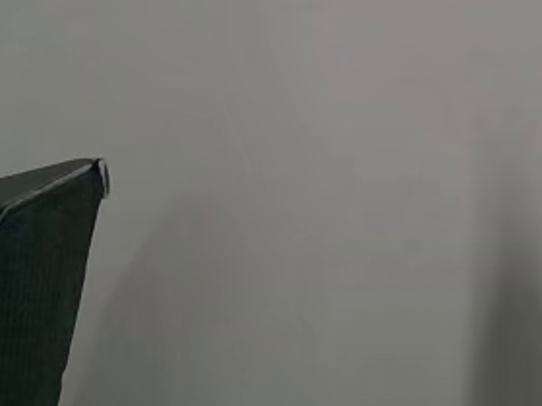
Distance of the spot at pixel column 16, row 352 from the lens, in cm? A rough figure will do. Tell me briefly. Answer: Close to 8 cm.
Depth estimate for the spot at pixel column 343, row 364, please. (Unit: cm) A rough figure will do. Tell me briefly. Answer: 11 cm from the camera.
The spot at pixel column 397, row 350 closer than 20 cm to the lens? Answer: yes
Find the real distance, not the image one, between the spot at pixel column 397, row 350 and the spot at pixel column 388, row 246. (Unit: cm) A rough figure will do. Tell me briefly. Answer: ~2 cm
closest to cam between the spot at pixel column 30, row 335 and the spot at pixel column 388, row 246? Tell me briefly. Answer: The spot at pixel column 30, row 335.
Determine whether the spot at pixel column 204, row 372 is positioned at a distance of less than 20 cm from the camera. Answer: yes
Is the spot at pixel column 490, row 223 out past 5 cm from the camera? Answer: yes
